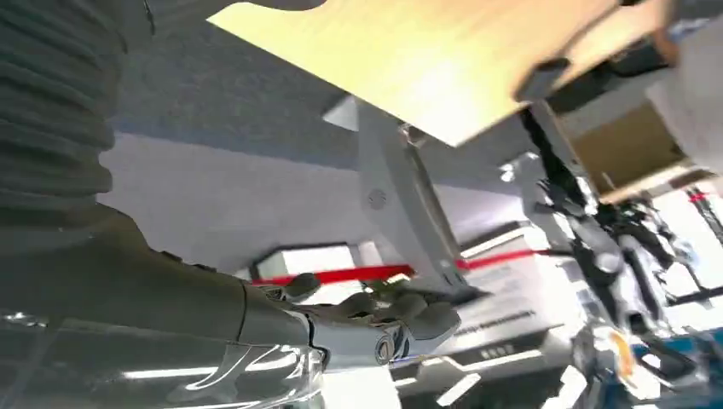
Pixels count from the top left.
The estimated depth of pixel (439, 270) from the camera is 1.46 metres.
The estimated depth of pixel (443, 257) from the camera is 1.48 metres.
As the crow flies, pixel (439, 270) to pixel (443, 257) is 0.06 metres.
